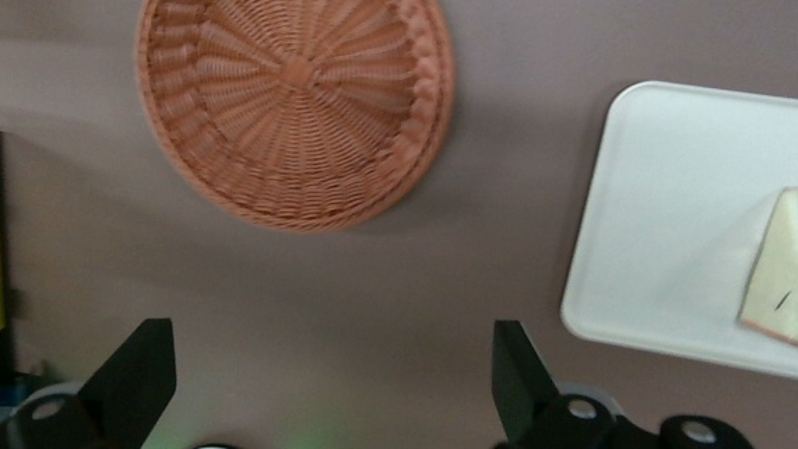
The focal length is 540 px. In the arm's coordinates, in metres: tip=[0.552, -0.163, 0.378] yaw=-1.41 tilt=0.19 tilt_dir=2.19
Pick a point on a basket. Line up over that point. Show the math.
Basket: pixel (295, 66)
Going straight down, the gripper lands at: (426, 122)
Gap right in the image ≈ -0.128 m
Gap up in the image ≈ 0.044 m
Image right, in the arm's axes = (cos(yaw), sin(yaw)) = (cos(-1.41), sin(-1.41)) = (0.160, -0.987)
Image up, in the arm's axes = (-sin(yaw), cos(yaw)) = (0.987, 0.160)
Move = gap right × image right + gap up × image up = -0.128 × (0.160, -0.987) + 0.044 × (0.987, 0.160) = (0.023, 0.133) m
New position = tip + move = (0.552, -0.163) + (0.023, 0.133) = (0.575, -0.030) m
Length of the move = √(0.023² + 0.133²) = 0.135 m
Lined up before moving (within 0.02 m)? 0.135 ≥ 0.02, so no
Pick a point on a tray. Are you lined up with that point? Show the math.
Tray: pixel (667, 217)
Going straight down, the gripper lands at: (426, 122)
Gap right in the image ≈ 0.226 m
Gap up in the image ≈ -0.094 m
Image right, in the arm's axes = (cos(yaw), sin(yaw)) = (cos(-1.41), sin(-1.41)) = (0.160, -0.987)
Image up, in the arm's axes = (-sin(yaw), cos(yaw)) = (0.987, 0.160)
Move = gap right × image right + gap up × image up = 0.226 × (0.160, -0.987) + (-0.094) × (0.987, 0.160) = (-0.057, -0.238) m
New position = tip + move = (0.552, -0.163) + (-0.057, -0.238) = (0.495, -0.401) m
Length of the move = √((-0.057)² + (-0.238)²) = 0.245 m
Lined up (within 0.02 m)? 0.245 ≥ 0.02, so no
